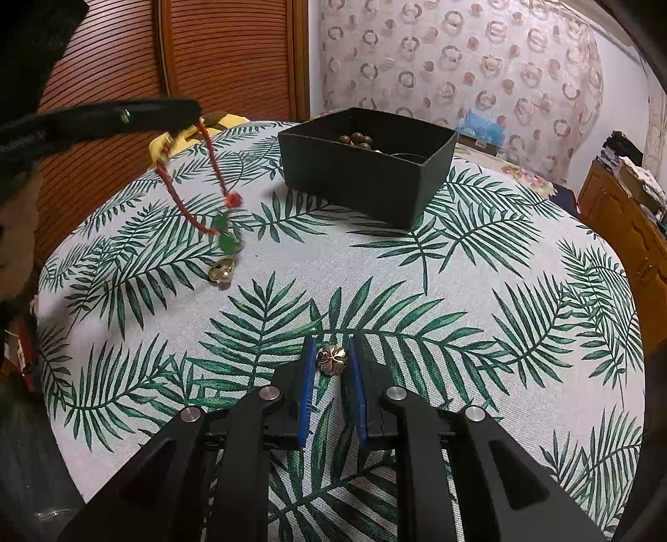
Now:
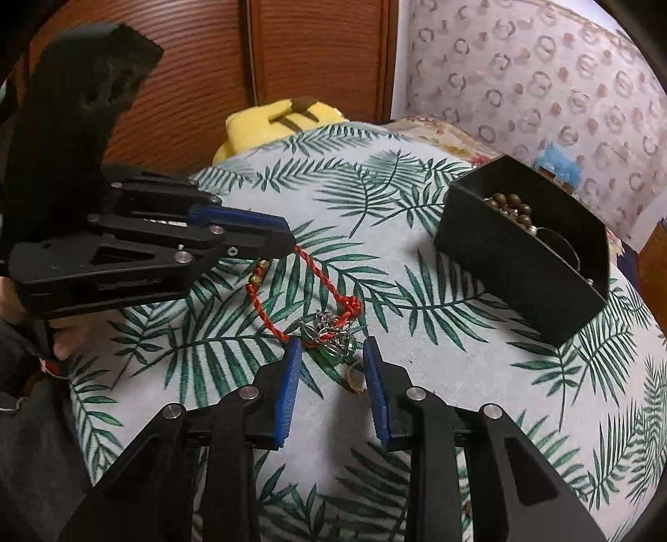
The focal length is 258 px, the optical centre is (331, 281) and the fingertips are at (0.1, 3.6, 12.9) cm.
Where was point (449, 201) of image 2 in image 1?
[282, 146]
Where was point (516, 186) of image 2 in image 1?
[367, 128]
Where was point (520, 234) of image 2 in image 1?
[343, 149]
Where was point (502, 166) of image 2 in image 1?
[349, 115]
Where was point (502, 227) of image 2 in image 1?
[323, 147]
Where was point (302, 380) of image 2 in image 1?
[181, 282]
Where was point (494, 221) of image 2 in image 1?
[315, 145]
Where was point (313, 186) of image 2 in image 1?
[204, 173]
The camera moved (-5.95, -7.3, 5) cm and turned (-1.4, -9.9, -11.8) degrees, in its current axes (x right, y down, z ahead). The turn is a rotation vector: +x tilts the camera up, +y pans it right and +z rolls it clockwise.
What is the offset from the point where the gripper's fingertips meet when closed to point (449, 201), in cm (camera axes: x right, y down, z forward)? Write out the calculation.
Same point in image 1: (282, 146)
Lens distortion: too large to triangulate
Depth ≈ 14.8 cm
Right of the camera ≈ 7.6 cm
Down from the camera ≈ -5.2 cm
Offset = (right, down, depth) − fingertips = (7.6, -5.2, 14.8) − (0.1, 3.6, 12.9) = (7.5, -8.8, 1.9) cm
Is that point where the fingertips would close? no
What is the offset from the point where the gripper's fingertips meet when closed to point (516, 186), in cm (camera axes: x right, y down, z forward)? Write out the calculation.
Same point in image 1: (367, 128)
Lens distortion: too large to triangulate
Depth ≈ 19.1 cm
Right of the camera ≈ 18.0 cm
Down from the camera ≈ -9.3 cm
Offset = (right, down, depth) − fingertips = (18.0, -9.3, 19.1) − (0.1, 3.6, 12.9) = (17.9, -12.9, 6.2) cm
Is that point where the fingertips would close? no
